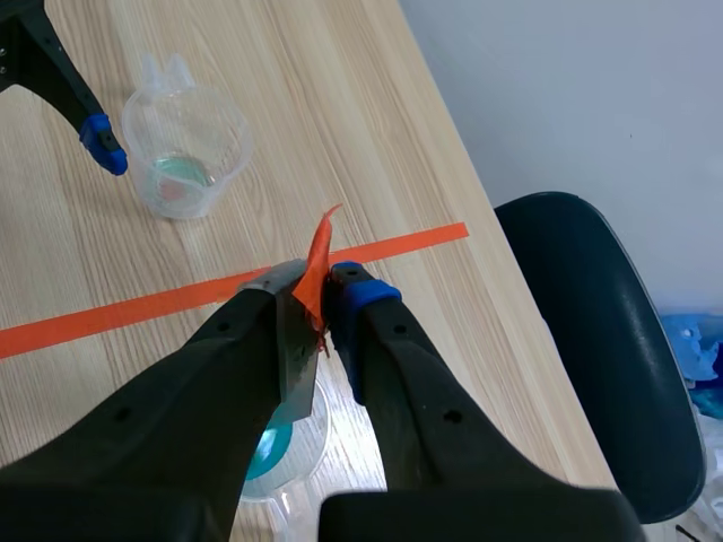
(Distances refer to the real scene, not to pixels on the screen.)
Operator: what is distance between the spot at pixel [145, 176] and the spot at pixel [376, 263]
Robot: 24.2 centimetres
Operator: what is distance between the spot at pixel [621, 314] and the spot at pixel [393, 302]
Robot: 58.0 centimetres
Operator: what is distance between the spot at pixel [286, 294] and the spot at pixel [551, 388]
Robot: 53.3 centimetres
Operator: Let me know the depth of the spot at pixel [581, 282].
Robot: 59.3 centimetres
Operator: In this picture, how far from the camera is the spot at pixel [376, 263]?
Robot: 48.9 centimetres
